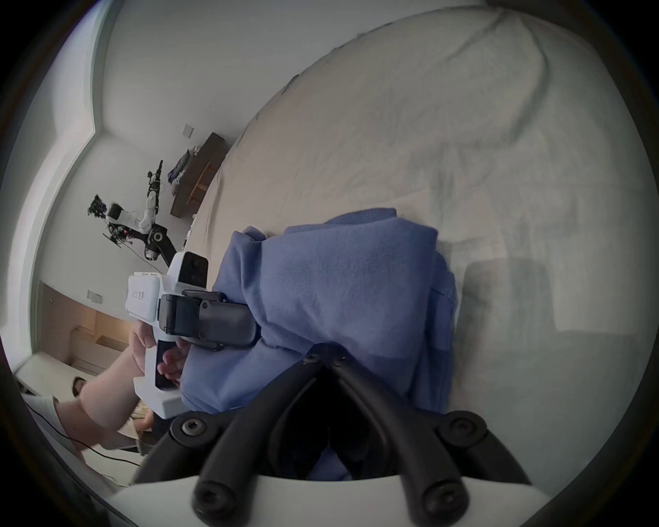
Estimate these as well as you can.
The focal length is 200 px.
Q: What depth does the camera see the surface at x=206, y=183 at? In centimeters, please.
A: Around 138.0 centimeters.
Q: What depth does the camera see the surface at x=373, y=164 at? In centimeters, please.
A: Around 15.0 centimeters.
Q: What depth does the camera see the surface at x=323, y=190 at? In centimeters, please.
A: Around 18.5 centimeters.
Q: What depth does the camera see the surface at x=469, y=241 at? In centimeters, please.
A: Around 8.6 centimeters.
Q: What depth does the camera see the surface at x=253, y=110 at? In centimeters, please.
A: Around 113.9 centimeters.
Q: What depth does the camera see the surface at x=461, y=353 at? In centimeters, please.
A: Around 7.6 centimeters.
